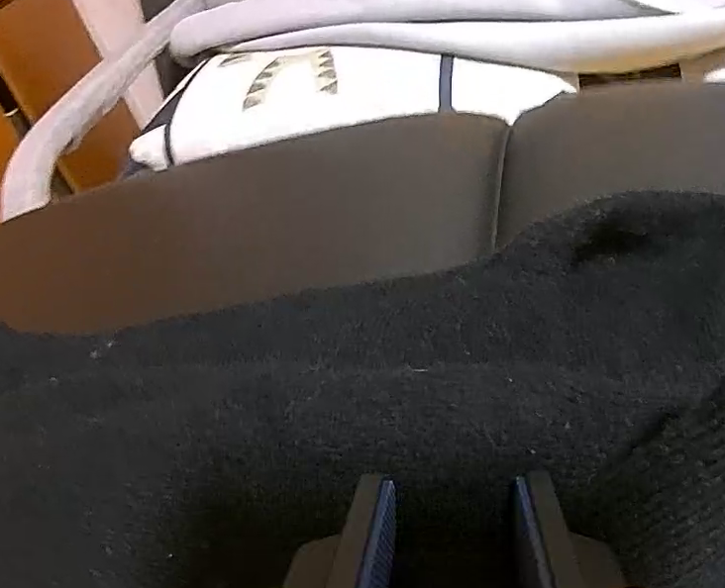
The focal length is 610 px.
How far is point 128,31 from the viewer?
47.99 inches

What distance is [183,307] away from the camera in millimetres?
234

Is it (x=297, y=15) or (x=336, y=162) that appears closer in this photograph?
(x=336, y=162)

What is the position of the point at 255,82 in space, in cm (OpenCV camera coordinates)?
(-11.8, -22.2, 61.3)

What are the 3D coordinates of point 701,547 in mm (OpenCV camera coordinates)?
(72, 55, 109)

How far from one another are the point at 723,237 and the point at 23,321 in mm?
314

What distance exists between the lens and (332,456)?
0.151m

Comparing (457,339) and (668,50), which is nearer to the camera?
(457,339)

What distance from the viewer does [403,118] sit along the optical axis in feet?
0.906

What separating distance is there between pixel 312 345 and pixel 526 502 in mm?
96

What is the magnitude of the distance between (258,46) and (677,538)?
0.663 meters

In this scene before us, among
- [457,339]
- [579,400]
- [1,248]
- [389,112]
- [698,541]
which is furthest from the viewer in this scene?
[389,112]

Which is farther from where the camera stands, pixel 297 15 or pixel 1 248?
pixel 297 15

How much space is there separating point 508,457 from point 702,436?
0.047 m

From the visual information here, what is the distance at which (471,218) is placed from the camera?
0.210 m

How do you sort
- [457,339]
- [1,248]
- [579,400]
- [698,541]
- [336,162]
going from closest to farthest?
[698,541], [579,400], [457,339], [336,162], [1,248]

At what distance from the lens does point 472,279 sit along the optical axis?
18.9cm

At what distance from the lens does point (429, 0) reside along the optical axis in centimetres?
54.1

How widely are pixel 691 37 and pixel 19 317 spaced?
1.698 ft

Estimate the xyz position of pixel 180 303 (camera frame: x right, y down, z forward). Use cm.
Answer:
(-7.3, 0.3, 23.7)

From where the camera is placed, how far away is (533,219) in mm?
200

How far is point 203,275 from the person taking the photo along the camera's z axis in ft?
0.799

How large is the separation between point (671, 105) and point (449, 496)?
184 mm
